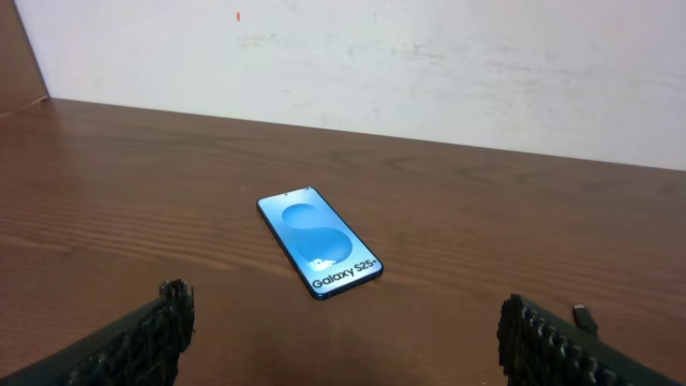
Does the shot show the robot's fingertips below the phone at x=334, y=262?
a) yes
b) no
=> a) yes
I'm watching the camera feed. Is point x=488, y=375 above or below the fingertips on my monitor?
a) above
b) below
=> b) below
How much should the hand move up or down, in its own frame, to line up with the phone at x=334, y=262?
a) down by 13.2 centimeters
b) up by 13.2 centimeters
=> a) down by 13.2 centimeters
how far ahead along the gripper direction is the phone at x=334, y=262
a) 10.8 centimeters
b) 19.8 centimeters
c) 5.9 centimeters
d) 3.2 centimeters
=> b) 19.8 centimeters
